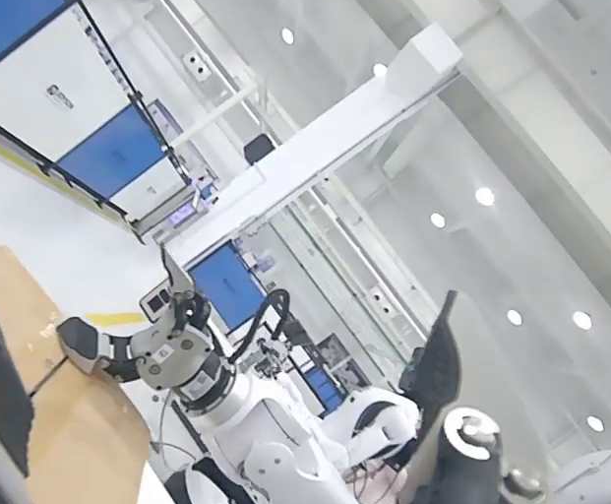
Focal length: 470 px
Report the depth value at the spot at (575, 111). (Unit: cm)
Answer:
The spot at (575, 111) has a depth from the camera of 499 cm.
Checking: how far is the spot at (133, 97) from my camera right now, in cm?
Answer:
Along the camera's viewing axis, the spot at (133, 97) is 407 cm out.
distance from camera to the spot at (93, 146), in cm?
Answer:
The spot at (93, 146) sits 426 cm from the camera.
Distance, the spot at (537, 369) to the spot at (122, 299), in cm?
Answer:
The distance separating the spot at (537, 369) and the spot at (122, 299) is roughly 576 cm.
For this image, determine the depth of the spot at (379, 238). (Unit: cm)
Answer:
The spot at (379, 238) appears at a camera distance of 740 cm.
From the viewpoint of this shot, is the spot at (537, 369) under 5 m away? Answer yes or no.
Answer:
No.
